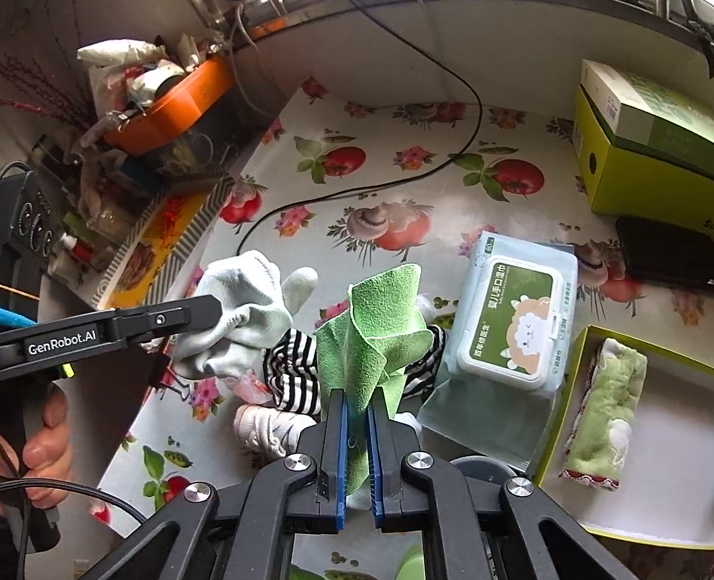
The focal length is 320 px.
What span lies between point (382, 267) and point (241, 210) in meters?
0.240

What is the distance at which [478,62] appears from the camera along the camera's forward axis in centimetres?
35.3

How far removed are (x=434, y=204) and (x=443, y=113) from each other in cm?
20.5

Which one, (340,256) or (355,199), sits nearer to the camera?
(340,256)

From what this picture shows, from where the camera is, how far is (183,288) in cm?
45.7

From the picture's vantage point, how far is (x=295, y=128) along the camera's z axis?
0.473 meters

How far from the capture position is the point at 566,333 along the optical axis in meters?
0.192

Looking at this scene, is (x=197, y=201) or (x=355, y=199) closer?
(x=355, y=199)

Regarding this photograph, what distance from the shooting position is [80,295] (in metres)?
0.620

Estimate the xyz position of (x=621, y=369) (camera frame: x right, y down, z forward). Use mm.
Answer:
(199, 55, 175)

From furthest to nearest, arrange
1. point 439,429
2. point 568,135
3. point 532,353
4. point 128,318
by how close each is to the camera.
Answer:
point 568,135, point 439,429, point 532,353, point 128,318

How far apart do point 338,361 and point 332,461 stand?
4.6 centimetres

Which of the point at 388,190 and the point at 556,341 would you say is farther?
the point at 388,190

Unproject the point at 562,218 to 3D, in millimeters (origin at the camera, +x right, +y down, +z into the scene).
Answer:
(228, -83, 301)

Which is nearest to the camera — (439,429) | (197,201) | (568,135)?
(439,429)

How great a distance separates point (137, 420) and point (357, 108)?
605mm

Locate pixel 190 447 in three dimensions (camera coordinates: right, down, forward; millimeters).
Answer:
(-197, 182, 308)

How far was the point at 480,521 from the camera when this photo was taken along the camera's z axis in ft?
0.198

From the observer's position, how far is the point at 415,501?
0.217 ft

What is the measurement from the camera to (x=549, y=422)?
0.647ft

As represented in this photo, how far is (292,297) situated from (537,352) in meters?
0.163

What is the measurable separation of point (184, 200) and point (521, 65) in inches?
25.17

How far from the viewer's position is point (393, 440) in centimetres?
8.7
